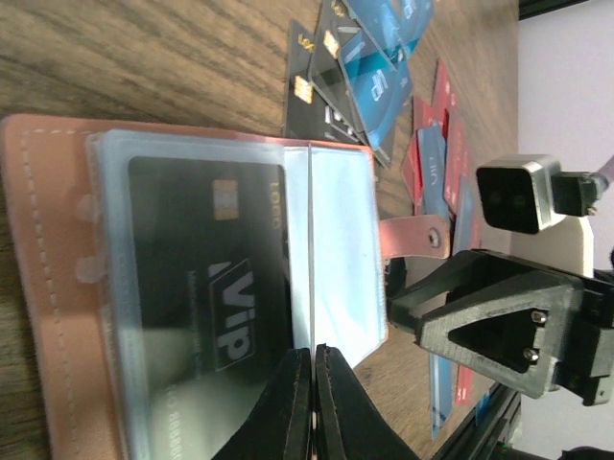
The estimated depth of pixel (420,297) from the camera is 9 inches.
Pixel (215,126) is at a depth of 5 inches.
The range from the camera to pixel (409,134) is 10 inches.
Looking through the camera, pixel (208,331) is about 4 inches away.
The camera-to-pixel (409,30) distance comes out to 10 inches.
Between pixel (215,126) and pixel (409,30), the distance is 8 inches.
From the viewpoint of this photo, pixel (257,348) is 5 inches away.
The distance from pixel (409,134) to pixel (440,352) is 6 inches.
